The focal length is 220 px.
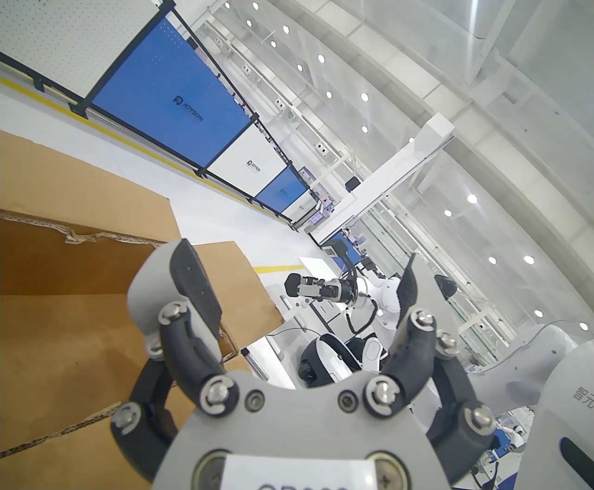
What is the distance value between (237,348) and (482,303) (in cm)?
908.7

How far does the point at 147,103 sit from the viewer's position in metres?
2.027

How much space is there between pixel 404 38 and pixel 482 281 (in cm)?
743.4

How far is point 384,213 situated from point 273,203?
15.108ft

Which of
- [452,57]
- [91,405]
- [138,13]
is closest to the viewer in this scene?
[91,405]

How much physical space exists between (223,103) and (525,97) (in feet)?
21.005

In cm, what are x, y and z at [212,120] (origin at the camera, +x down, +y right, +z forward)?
(-149.9, -108.8, 261.8)

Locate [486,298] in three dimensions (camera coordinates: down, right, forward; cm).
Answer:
(175.1, 600.5, 699.0)

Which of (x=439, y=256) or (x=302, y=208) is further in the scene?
(x=439, y=256)

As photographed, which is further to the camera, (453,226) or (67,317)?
(453,226)

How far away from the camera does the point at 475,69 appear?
4595mm

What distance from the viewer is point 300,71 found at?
23.710 feet

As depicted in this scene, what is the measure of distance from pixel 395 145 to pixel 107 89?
22.669ft

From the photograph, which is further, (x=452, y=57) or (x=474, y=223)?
(x=474, y=223)

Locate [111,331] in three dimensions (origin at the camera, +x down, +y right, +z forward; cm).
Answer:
(15.1, -33.5, 36.8)

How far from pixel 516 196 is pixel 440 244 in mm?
2628

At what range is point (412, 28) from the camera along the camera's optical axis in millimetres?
4799

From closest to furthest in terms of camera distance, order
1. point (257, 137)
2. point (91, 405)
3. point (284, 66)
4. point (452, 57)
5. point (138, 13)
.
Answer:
point (91, 405)
point (138, 13)
point (257, 137)
point (452, 57)
point (284, 66)

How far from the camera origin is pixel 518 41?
3705 millimetres

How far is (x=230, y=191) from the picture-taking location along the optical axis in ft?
12.564

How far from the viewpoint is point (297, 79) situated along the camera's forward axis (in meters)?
7.303

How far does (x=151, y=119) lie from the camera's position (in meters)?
2.159

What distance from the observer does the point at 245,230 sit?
10.581 feet
